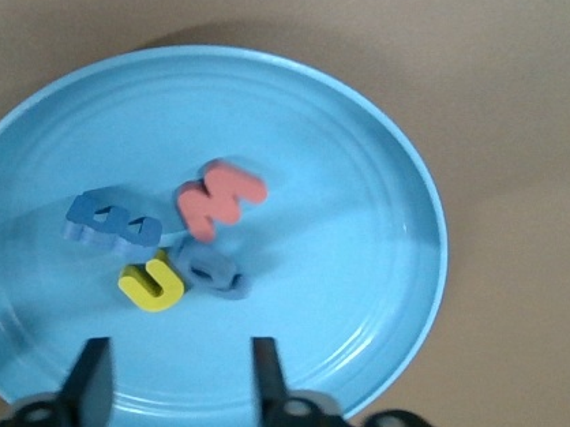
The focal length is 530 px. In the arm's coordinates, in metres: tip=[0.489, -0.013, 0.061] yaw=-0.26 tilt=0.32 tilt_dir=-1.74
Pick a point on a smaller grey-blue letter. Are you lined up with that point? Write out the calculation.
Smaller grey-blue letter: pixel (220, 274)
Spot straight below the gripper: (183, 253)
Gap right in the picture ≈ 0.016 m
Gap up in the picture ≈ -0.008 m
Picture right, in the arm's axes = (cos(yaw), sin(yaw)) = (cos(-0.26), sin(-0.26)) = (0.966, -0.257)
Picture up, in the arm's axes = (-sin(yaw), cos(yaw)) = (0.257, 0.966)
Move = gap right × picture right + gap up × picture up = 0.016 × (0.966, -0.257) + (-0.008) × (0.257, 0.966) = (0.013, -0.012) m
Goal = tip + move = (0.489, -0.013) + (0.013, -0.012) = (0.502, -0.025) m
Length of the move = √(0.013² + (-0.012)²) = 0.018 m
Lined up (within 0.02 m)? 0.018 < 0.02, so yes
